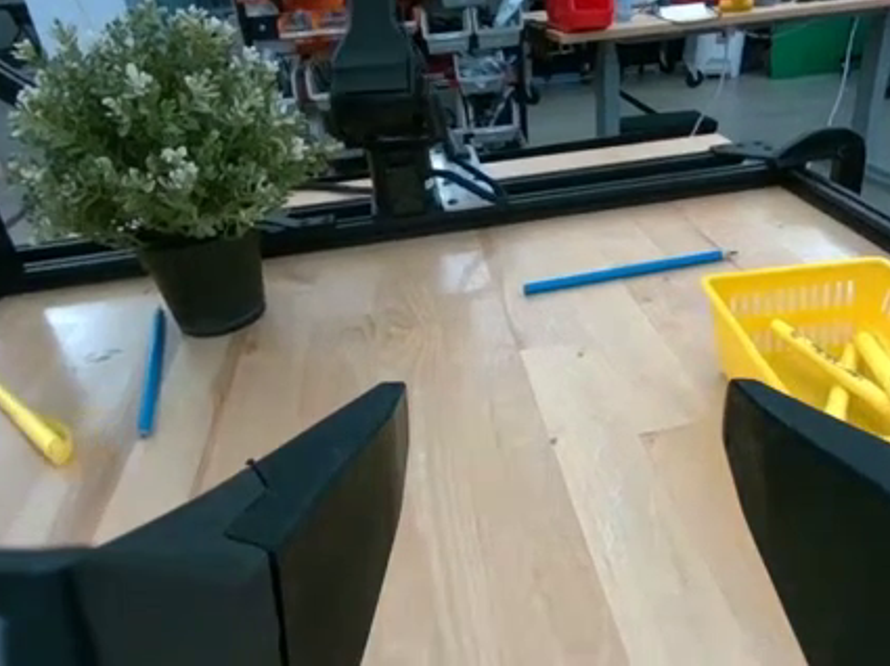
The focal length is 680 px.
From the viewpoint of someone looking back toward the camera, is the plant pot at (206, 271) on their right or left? Right.
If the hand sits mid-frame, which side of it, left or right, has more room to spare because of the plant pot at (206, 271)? Right.
